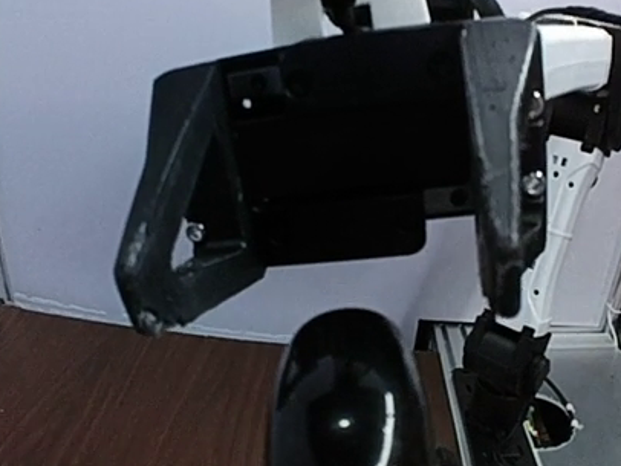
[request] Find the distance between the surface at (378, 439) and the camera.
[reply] 0.069 meters
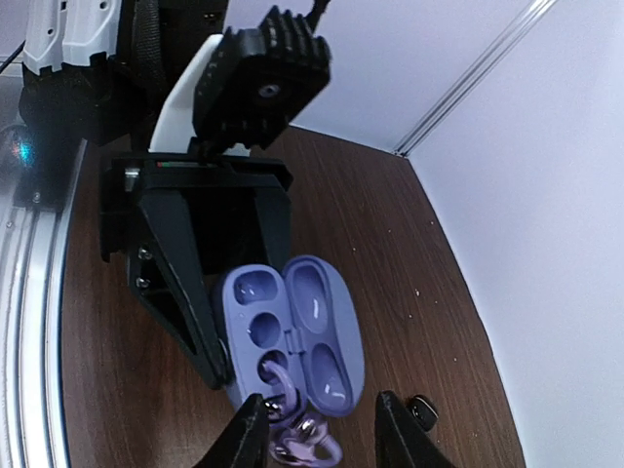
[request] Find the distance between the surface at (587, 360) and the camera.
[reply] 0.438 meters
